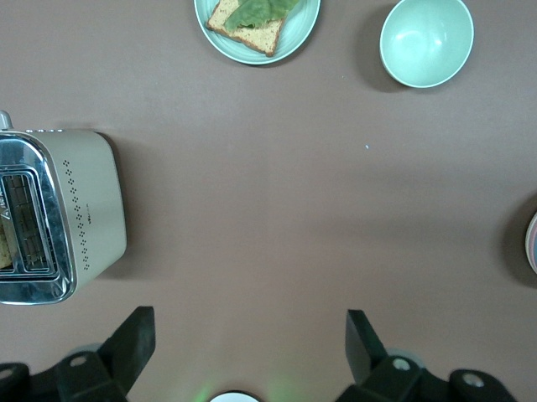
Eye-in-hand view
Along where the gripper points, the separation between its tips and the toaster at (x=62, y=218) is 28.0 centimeters.
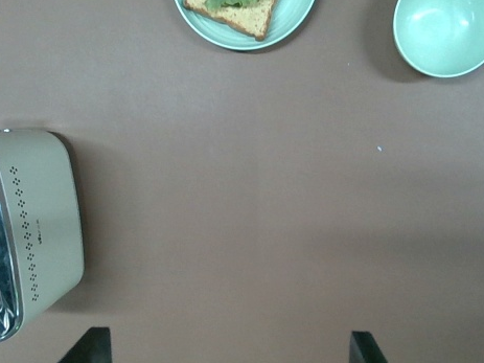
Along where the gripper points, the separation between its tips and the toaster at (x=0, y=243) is 28.7 centimeters.
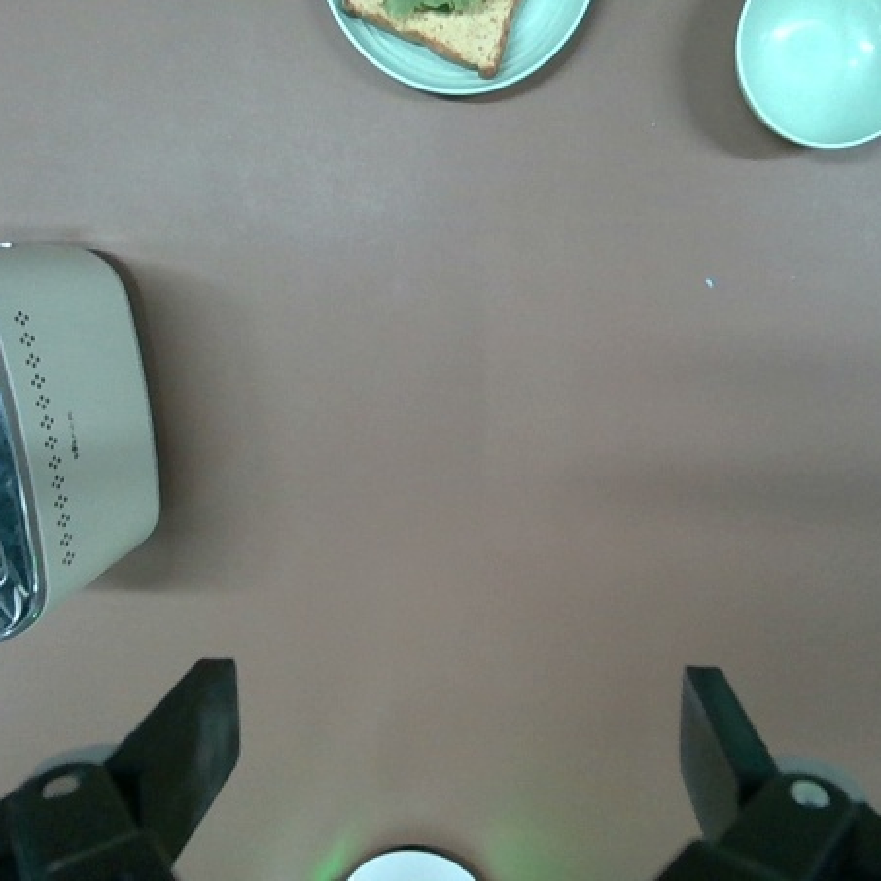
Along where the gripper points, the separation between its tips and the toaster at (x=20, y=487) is 28.7 centimeters.
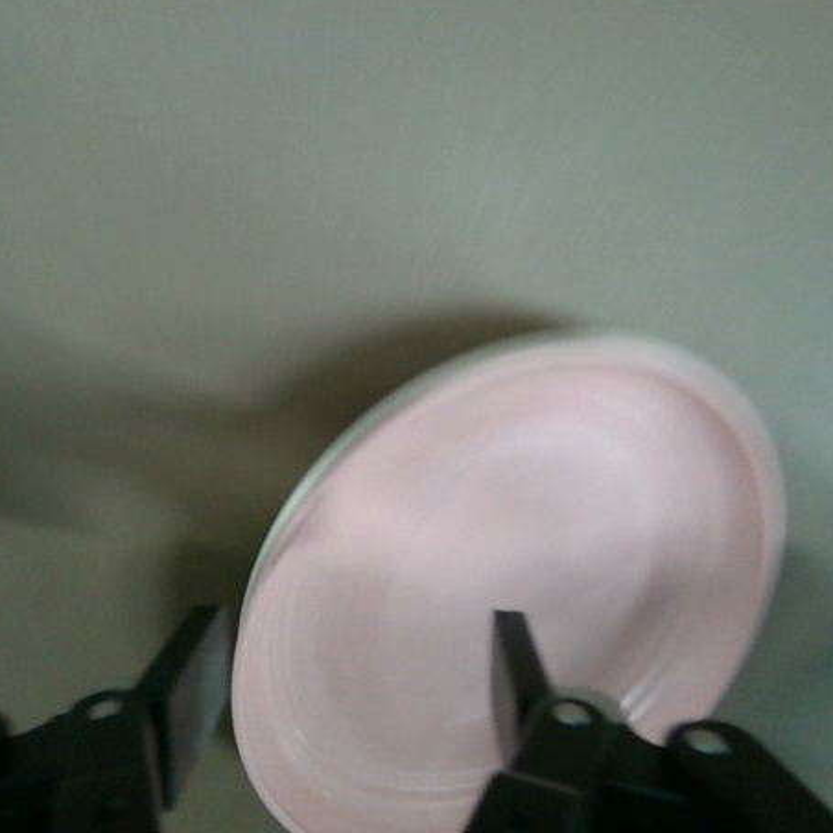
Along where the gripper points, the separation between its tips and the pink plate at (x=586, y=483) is 6.7 centimeters.
